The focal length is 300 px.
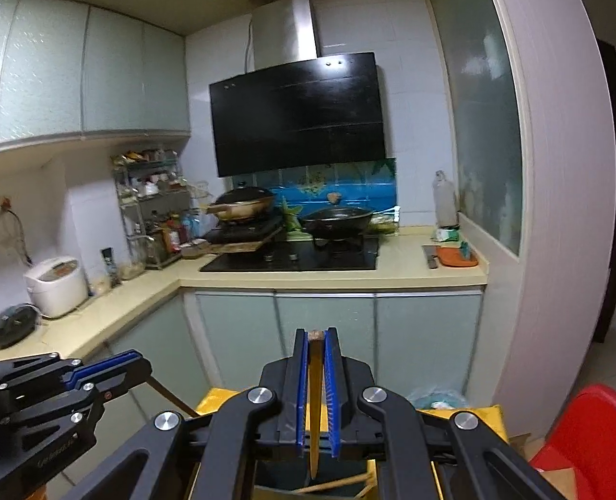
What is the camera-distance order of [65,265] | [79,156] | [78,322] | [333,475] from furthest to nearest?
1. [79,156]
2. [65,265]
3. [78,322]
4. [333,475]

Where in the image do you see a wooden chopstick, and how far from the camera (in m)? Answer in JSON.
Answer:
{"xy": [334, 484], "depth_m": 0.227}

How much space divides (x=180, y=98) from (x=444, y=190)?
1.48 meters

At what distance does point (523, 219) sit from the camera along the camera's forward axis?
1.842 feet

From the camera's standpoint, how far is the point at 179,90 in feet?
4.60

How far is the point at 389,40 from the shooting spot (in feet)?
3.78

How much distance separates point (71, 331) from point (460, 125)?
171.6cm

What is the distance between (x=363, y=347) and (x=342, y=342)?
79 millimetres

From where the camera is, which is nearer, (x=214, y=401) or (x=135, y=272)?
(x=214, y=401)

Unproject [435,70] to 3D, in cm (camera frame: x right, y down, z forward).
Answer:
(61.2, -88.3, 114.2)

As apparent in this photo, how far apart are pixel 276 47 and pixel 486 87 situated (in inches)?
39.70

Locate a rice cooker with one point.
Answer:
(56, 286)

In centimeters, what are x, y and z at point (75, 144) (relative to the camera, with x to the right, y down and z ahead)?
(-95.5, -45.0, 87.5)

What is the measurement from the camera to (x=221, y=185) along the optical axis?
159.0cm

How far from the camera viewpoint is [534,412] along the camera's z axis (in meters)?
0.65

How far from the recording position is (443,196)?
122.2 centimetres

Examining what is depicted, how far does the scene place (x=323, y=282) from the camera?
1.00 metres

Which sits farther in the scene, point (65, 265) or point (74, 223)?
point (74, 223)

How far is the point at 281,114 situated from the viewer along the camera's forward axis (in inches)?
50.07
